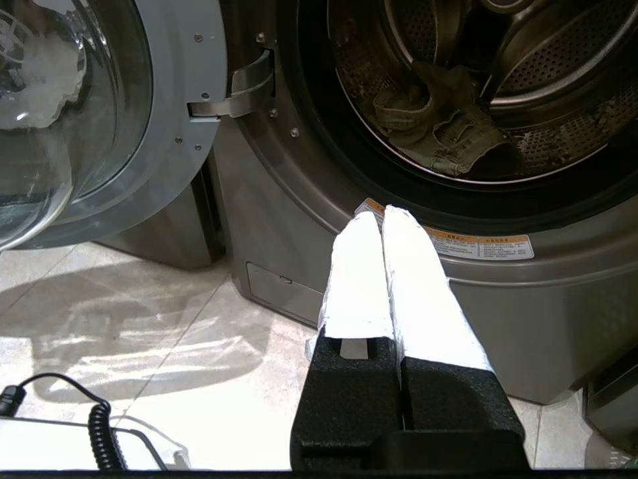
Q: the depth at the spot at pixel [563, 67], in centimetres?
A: Roughly 83.5 centimetres
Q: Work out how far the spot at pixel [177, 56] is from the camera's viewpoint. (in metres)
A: Roughly 0.437 metres
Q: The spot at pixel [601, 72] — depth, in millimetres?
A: Roughly 784 millimetres
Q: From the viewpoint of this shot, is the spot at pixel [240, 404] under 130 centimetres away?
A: Yes
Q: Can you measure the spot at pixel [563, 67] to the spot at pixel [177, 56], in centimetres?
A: Roughly 76.4 centimetres
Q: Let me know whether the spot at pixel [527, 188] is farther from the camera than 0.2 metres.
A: Yes
